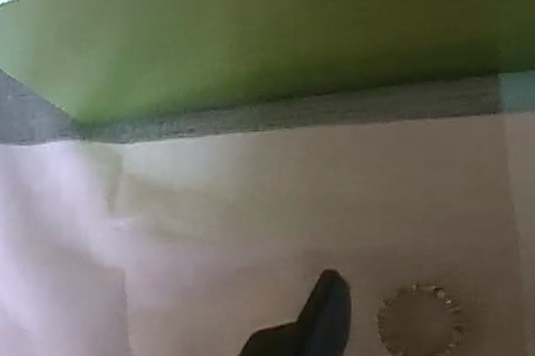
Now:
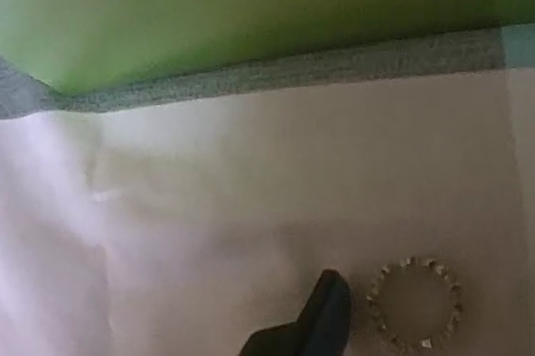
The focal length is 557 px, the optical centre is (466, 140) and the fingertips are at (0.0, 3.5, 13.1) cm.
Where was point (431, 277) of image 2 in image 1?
[434, 301]
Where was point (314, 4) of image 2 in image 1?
[328, 53]
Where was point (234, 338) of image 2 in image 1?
[238, 342]
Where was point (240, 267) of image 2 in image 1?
[255, 288]
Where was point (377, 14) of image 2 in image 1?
[385, 63]
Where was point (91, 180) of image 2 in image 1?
[112, 206]
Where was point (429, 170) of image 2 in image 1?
[433, 204]
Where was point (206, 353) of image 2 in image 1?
out of view
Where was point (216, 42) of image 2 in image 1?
[234, 83]
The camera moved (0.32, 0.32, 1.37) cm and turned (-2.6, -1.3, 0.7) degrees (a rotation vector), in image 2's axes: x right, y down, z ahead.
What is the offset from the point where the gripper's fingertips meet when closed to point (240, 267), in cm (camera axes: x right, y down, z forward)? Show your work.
Same point in image 1: (255, 288)
Lens distortion: large, but it has little effect on this depth
With the camera's turn undone = (255, 288) rotated by (2.6, 1.3, -0.7) degrees = (273, 263)
Shift in x = 273 − 240 = 33 px
Pixels from centre = 273 − 466 = -193 px
Depth = (focal length × move right − pixels from centre × move ahead) / shift = (557 × 0.32 − (-193) × 1.37) / 33 = (178.24 − (-264.41)) / 33 = 442.65 / 33 = 13.4 cm
Right of the camera ≈ -5.9 cm
Down from the camera ≈ 3.3 cm
Offset = (right, down, depth) − fingertips = (-5.9, 3.3, 13.4) − (0.0, 3.5, 13.1) = (-5.9, -0.2, 0.3) cm
Between the fingers? no
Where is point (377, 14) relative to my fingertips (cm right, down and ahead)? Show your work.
Same point in image 1: (385, 63)
Lens distortion: too large to triangulate
Depth by eye ≈ 12.8 cm
Right of the camera = (x − centre x) × depth / focal length = (377 − 466) × 12.8 / 557 = -2.0 cm
Down from the camera = (y − centre y) × depth / focal length = (14 − 140) × 12.8 / 557 = -2.9 cm
Offset = (right, down, depth) − fingertips = (-2.0, -2.9, 12.8) − (0.0, 3.5, 13.1) = (-2.0, -6.4, -0.3) cm
Between the fingers? no
